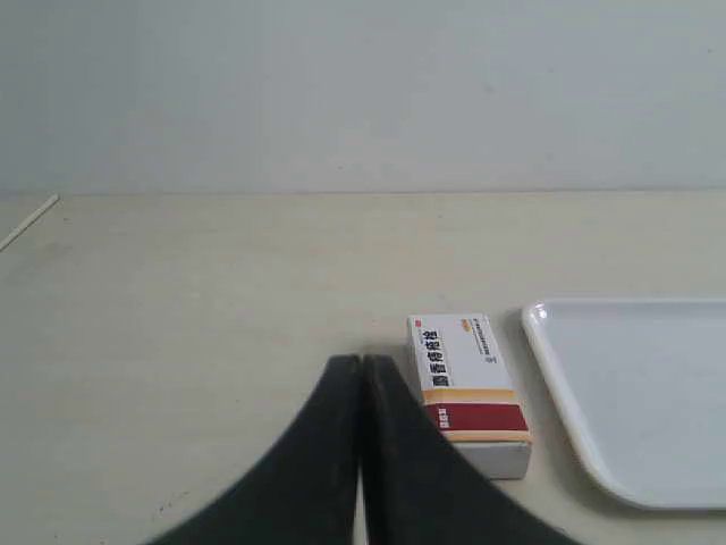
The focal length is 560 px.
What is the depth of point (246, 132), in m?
0.680
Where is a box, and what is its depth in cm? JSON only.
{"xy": [470, 402], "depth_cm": 33.7}
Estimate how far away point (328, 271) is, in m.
0.548
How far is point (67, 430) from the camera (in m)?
0.376
